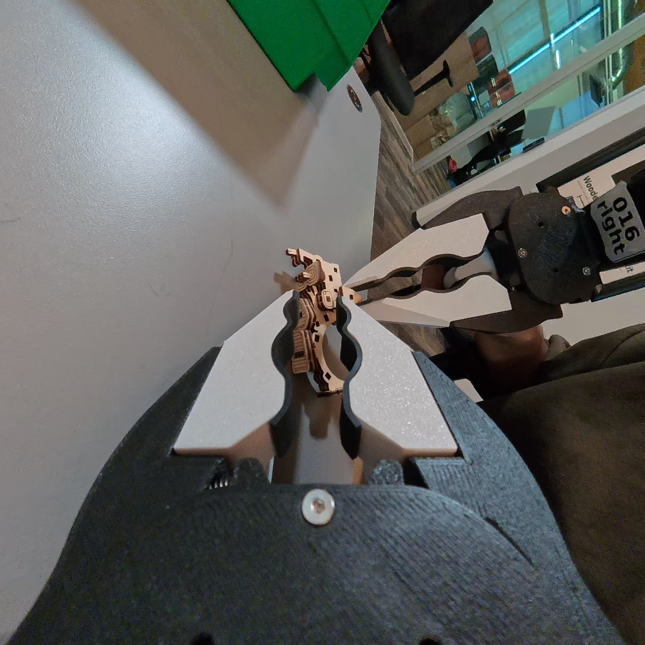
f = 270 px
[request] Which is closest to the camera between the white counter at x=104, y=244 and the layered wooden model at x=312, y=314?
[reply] The white counter.
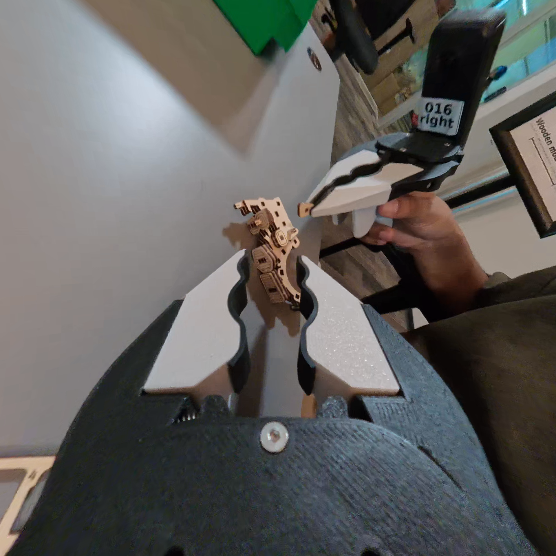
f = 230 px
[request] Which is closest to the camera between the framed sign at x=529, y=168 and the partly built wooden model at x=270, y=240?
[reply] The partly built wooden model.
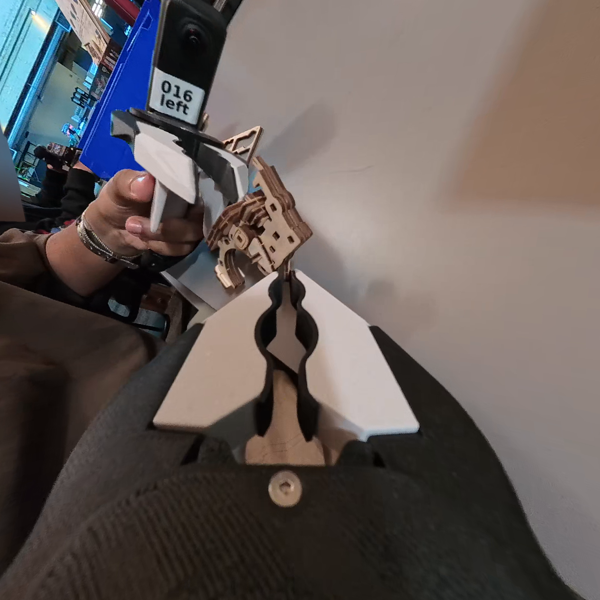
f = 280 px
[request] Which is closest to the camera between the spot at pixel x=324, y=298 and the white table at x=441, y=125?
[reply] The spot at pixel x=324, y=298.
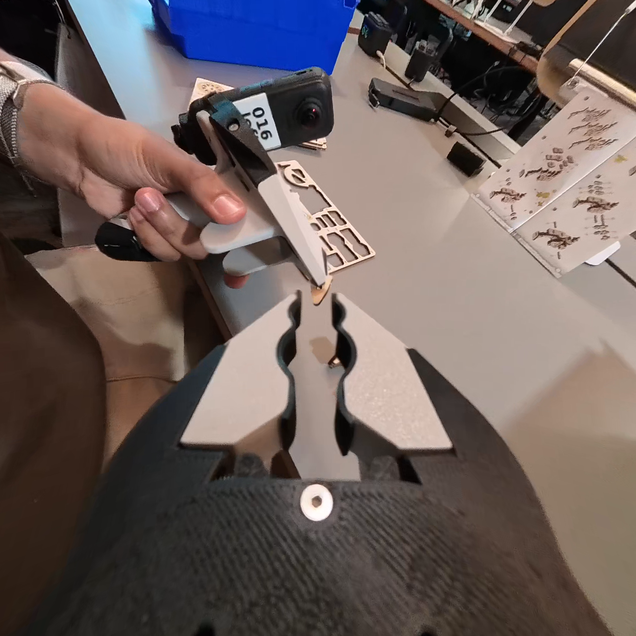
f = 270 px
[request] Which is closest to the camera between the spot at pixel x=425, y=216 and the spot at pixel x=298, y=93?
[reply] The spot at pixel x=298, y=93.
